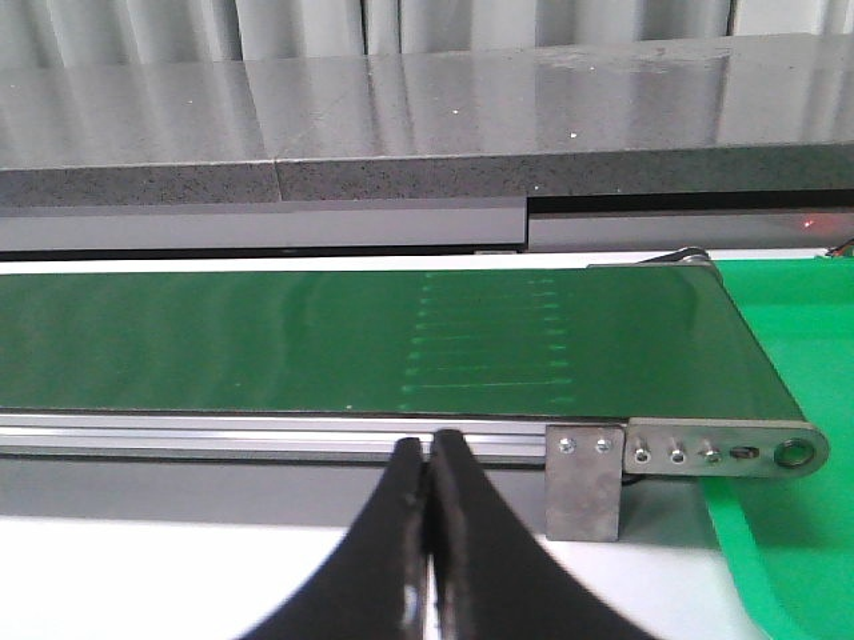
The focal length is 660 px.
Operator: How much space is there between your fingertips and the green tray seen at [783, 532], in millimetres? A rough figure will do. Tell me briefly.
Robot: Looks like 265mm.
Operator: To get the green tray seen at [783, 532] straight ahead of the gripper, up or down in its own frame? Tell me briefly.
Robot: Shift down.
